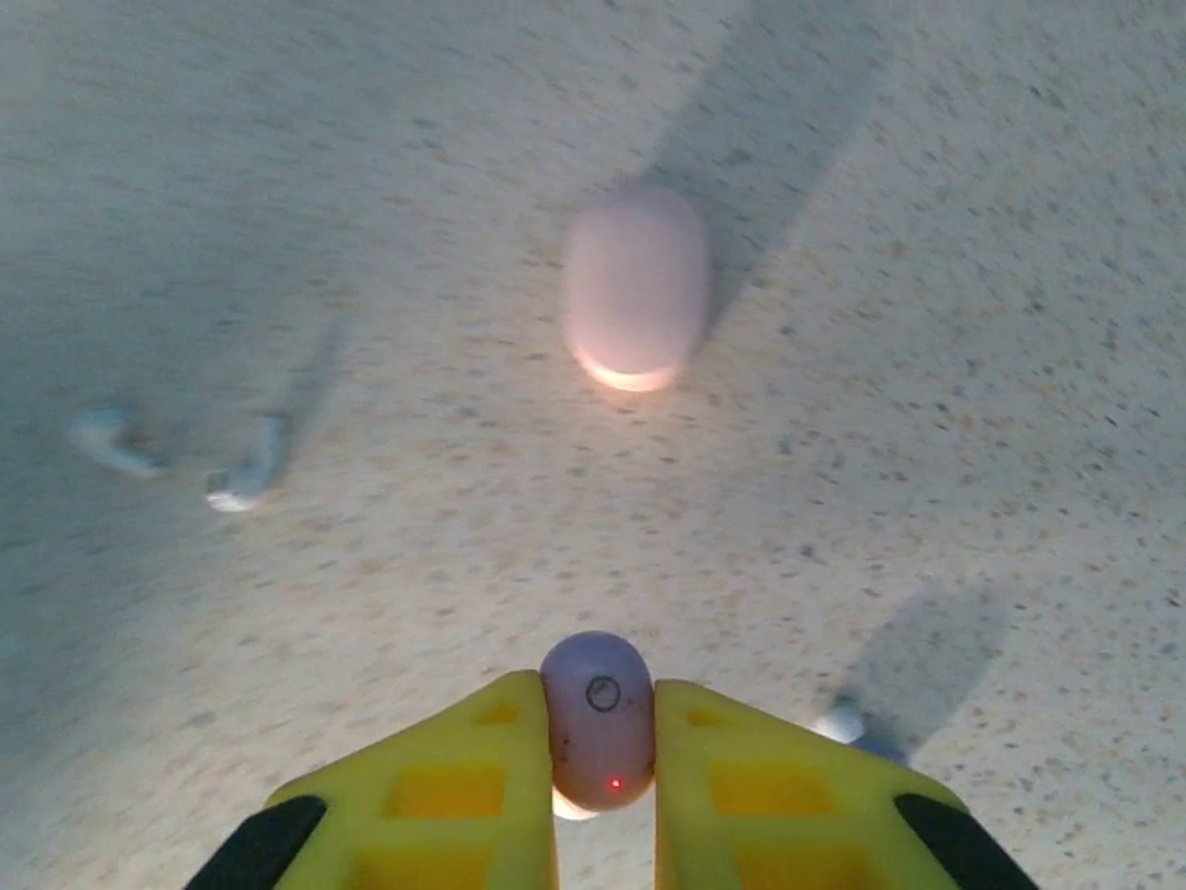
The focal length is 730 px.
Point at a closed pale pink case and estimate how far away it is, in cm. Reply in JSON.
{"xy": [634, 286], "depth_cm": 20.6}
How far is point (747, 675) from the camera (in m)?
0.21
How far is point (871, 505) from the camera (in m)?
0.21
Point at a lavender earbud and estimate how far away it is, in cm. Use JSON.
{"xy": [597, 712], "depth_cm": 8.4}
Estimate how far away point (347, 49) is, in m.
0.26
